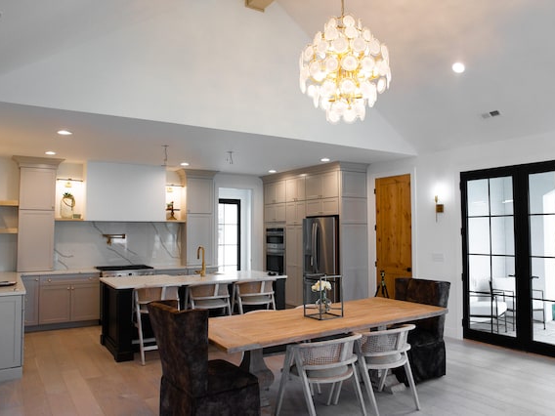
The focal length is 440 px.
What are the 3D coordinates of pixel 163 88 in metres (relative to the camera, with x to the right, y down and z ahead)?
(-1.14, -1.20, 4.42)

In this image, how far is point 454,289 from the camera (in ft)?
19.8

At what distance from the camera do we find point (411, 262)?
21.5 feet

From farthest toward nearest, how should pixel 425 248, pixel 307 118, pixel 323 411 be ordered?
pixel 425 248 → pixel 307 118 → pixel 323 411

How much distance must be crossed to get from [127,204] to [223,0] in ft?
12.9

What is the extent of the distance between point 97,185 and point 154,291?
9.47 ft

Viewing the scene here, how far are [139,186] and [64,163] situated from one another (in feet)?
4.01

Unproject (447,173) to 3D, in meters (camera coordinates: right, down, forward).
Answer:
(2.39, -0.49, 6.19)

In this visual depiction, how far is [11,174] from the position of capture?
267 inches

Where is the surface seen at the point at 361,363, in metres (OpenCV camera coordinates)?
(0.66, 1.23, 3.48)

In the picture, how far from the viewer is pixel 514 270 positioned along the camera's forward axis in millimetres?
5416

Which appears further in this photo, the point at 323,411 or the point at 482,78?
the point at 482,78

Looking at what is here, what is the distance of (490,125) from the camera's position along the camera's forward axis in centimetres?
533

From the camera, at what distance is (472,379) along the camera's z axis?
436cm

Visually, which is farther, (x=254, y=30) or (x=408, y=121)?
(x=408, y=121)

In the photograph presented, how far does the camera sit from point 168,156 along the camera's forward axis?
261 inches

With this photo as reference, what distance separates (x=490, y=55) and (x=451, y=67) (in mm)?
424

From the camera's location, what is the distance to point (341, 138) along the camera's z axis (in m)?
5.70

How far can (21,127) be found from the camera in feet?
15.4

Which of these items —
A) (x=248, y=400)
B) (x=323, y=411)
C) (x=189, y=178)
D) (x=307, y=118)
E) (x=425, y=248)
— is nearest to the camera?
(x=248, y=400)

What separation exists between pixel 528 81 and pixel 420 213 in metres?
2.48

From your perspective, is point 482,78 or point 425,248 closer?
point 482,78

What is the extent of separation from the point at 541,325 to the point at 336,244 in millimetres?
2997
